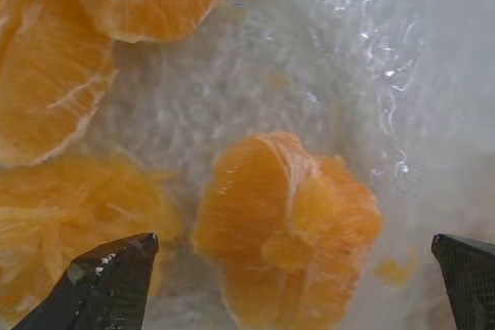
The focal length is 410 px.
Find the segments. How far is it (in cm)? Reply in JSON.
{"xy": [286, 235], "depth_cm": 9.7}
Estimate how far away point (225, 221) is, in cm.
10.1
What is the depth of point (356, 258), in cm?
10.2
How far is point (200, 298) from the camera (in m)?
0.132
